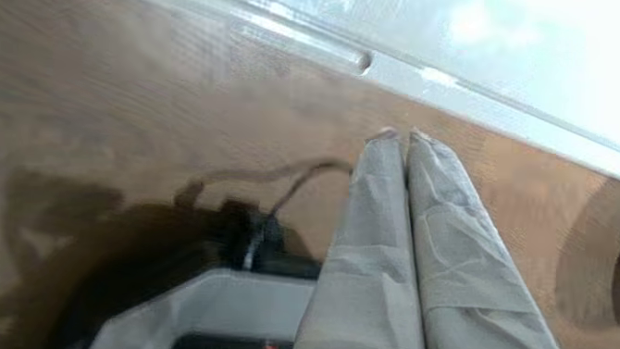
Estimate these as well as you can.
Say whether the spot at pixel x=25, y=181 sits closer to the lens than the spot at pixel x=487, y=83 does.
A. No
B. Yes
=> A
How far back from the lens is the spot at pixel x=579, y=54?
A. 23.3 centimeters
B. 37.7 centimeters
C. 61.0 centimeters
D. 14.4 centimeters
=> B
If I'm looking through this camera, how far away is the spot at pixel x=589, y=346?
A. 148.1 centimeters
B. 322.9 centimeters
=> A
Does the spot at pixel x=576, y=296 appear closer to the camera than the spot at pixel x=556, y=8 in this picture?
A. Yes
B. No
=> B
